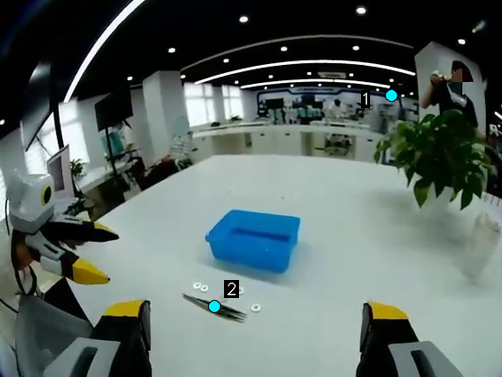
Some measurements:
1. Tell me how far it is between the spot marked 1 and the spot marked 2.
~6.58 m
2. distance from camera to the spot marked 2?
~0.26 m
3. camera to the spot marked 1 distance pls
~4.13 m
